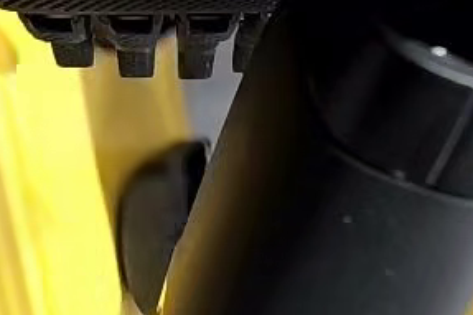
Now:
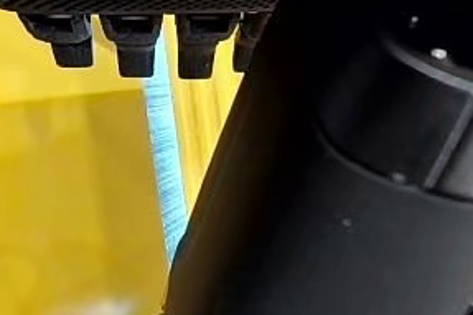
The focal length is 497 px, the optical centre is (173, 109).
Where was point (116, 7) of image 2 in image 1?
on the gripper
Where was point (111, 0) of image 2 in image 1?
on the gripper
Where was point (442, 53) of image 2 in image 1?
on the gripper
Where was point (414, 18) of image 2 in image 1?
on the gripper
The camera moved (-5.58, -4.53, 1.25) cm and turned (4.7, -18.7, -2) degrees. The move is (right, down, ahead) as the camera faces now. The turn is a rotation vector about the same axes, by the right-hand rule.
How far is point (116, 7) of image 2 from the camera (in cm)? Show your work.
In image 1: it moves with the camera, so can't triangulate
Estimated depth: about 9.3 cm
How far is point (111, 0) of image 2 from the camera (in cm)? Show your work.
In image 1: it moves with the camera, so can't triangulate
Estimated depth: about 9.0 cm
